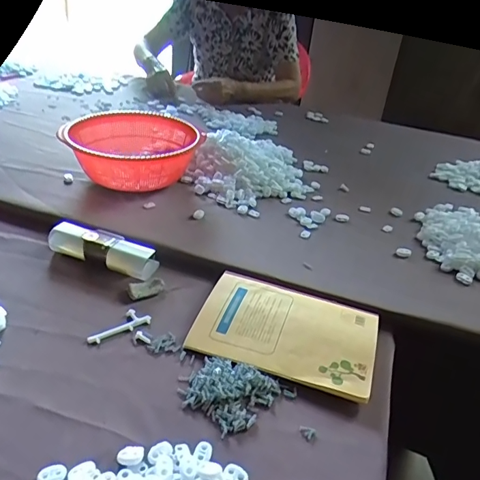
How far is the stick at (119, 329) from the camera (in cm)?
52.5
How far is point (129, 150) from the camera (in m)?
0.773
